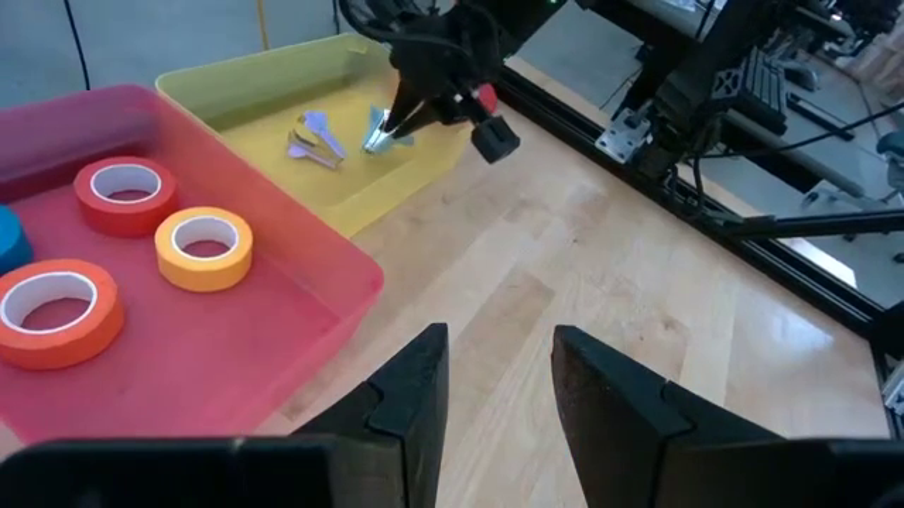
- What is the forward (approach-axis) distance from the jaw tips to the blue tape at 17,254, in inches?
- around 7in
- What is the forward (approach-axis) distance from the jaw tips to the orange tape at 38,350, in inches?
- around 5in
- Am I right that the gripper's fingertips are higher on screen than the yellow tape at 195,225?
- no
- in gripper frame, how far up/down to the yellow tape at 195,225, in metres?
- 0.04m down
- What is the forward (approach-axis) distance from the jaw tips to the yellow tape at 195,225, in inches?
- around 9in
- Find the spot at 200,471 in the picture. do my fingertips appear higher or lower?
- higher
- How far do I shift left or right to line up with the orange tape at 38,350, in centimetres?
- 24cm to the left
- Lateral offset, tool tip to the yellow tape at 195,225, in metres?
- 0.20m to the left
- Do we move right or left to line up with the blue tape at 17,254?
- left
